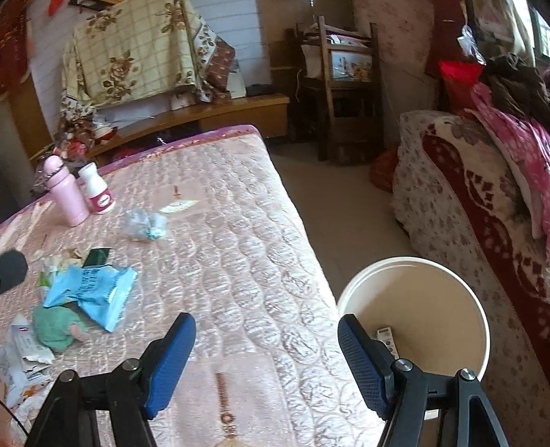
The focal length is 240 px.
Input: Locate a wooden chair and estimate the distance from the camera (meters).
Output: x=346, y=88, 1.189 meters
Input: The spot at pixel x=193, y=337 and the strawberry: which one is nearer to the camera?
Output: I don't see any strawberry in this image.
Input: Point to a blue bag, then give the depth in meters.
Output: x=91, y=288, 0.226 meters
